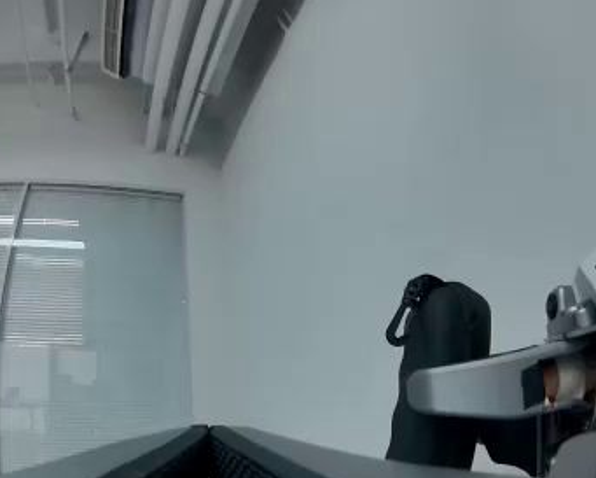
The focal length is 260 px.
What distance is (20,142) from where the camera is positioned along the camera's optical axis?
122.7cm

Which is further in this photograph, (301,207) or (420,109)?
(301,207)

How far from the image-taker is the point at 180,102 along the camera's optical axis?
157.5cm

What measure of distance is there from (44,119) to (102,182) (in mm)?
858

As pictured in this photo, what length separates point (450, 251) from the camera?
1.977ft

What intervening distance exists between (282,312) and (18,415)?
1.42 metres

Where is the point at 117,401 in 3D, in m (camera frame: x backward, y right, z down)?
(-0.933, -0.864, 0.802)

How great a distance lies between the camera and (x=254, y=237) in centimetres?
141.5

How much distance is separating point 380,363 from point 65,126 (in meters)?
2.42

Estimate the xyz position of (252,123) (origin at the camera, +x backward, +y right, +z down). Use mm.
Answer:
(-1628, -247, -719)

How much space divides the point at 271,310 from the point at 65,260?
3.954 feet

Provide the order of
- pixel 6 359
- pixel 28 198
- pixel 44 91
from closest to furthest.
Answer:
pixel 6 359
pixel 28 198
pixel 44 91

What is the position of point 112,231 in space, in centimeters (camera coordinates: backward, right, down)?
(-135.7, -110.0, -9.2)

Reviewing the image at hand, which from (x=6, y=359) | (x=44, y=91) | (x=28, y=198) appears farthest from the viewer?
(x=44, y=91)

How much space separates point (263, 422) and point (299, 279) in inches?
27.26

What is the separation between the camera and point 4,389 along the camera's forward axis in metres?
0.61

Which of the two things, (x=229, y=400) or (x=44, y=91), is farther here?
(x=44, y=91)

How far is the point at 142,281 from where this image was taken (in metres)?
1.32

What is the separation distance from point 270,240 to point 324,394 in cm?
72.5

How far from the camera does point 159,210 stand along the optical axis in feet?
5.28

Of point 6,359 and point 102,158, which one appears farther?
point 102,158

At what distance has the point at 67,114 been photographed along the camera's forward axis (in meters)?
1.55

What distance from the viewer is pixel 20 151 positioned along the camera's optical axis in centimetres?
119.9
